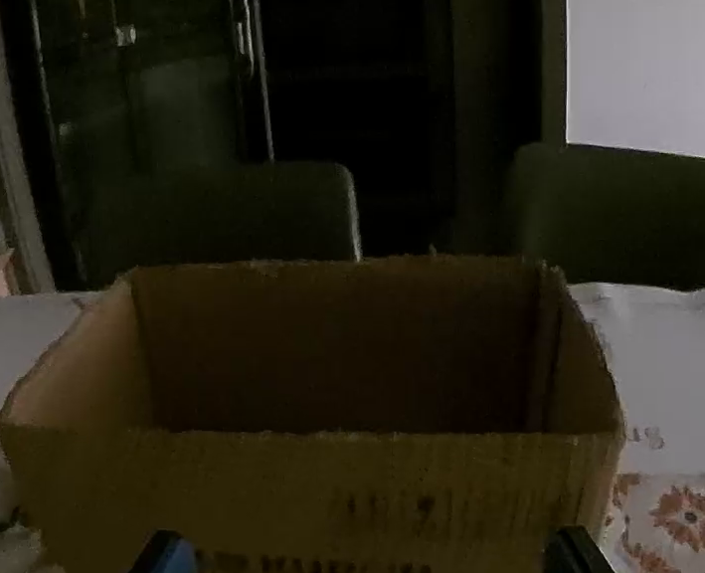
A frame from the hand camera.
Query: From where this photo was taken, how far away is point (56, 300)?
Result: I'd say 696 millimetres.
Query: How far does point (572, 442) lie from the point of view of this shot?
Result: The camera is 171 millimetres from point (572, 442).
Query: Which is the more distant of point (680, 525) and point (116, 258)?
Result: Point (116, 258).
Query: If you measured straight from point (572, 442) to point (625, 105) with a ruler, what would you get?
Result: Close to 1327 millimetres.
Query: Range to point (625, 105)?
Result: Maybe 1278 millimetres.
